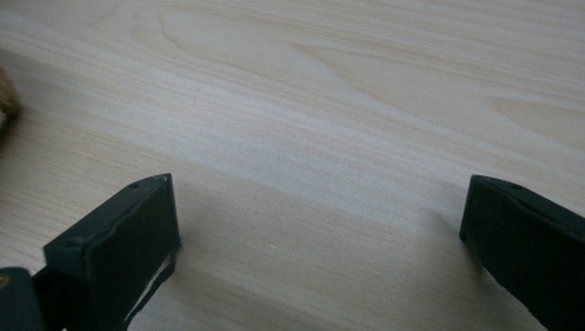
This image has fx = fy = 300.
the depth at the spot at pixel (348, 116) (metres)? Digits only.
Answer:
0.122
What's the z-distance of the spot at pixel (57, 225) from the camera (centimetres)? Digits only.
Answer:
10.1
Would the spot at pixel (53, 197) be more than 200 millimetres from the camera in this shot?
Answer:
no
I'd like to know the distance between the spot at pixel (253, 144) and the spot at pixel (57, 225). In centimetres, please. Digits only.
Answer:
7.3
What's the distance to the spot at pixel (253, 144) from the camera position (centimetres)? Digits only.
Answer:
11.6
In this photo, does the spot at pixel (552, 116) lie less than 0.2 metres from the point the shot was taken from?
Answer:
yes
